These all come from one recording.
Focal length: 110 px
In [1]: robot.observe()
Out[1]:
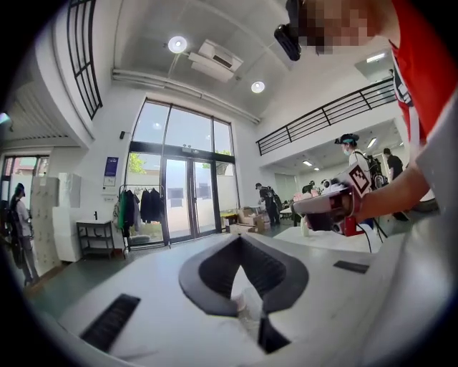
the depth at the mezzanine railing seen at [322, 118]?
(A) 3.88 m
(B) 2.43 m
(B) 2.43 m
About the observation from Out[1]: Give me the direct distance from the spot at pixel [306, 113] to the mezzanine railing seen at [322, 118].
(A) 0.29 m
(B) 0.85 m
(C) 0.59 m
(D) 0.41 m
(C) 0.59 m
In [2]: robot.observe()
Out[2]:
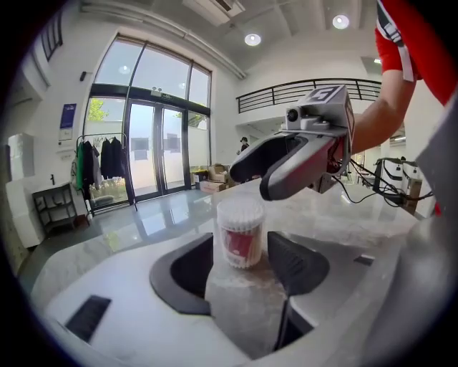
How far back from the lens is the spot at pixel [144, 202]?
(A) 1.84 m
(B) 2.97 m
(A) 1.84 m
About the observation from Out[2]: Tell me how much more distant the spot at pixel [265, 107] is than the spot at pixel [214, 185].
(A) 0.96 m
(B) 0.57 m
(B) 0.57 m
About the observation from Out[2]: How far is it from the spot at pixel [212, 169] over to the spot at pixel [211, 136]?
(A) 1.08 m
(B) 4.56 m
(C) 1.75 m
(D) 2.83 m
(A) 1.08 m
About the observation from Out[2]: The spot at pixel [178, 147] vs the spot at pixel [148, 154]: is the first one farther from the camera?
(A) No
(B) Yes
(B) Yes
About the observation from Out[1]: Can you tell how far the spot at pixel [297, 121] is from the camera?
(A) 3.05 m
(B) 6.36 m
(A) 3.05 m
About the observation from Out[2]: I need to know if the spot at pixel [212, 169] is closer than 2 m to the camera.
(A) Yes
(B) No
(B) No
